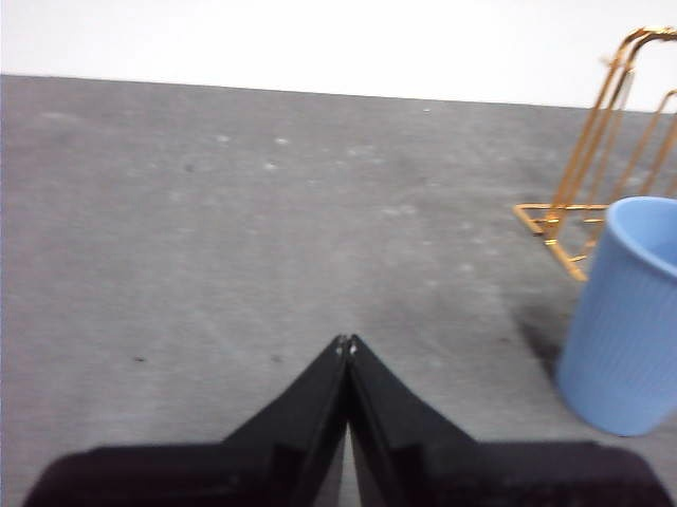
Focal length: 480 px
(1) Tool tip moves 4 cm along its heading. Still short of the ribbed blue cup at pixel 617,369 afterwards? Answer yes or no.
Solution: Yes
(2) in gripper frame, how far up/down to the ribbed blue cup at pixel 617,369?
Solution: Down: 6.5 cm
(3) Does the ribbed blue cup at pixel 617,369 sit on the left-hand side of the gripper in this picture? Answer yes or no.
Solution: No
